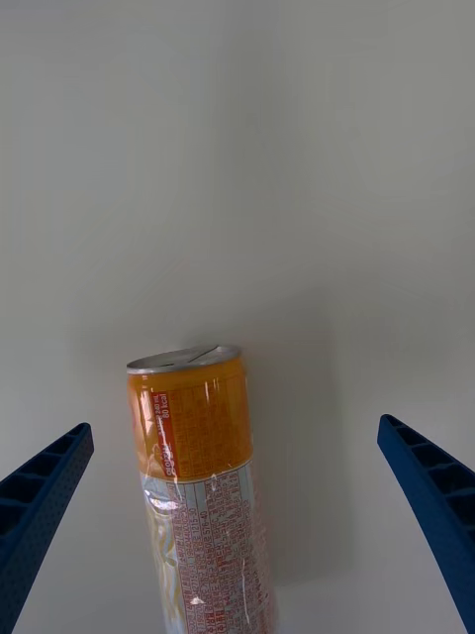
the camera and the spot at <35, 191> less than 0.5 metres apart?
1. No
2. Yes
2
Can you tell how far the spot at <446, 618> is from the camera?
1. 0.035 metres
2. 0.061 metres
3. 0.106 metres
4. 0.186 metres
4
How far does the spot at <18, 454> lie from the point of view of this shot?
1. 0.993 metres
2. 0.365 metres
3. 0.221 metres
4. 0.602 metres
3
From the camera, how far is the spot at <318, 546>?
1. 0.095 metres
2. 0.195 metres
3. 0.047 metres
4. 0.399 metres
2
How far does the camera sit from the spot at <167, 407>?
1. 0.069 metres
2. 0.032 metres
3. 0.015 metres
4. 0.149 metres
4
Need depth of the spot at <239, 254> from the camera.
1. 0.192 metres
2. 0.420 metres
1
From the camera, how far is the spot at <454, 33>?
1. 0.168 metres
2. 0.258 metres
1
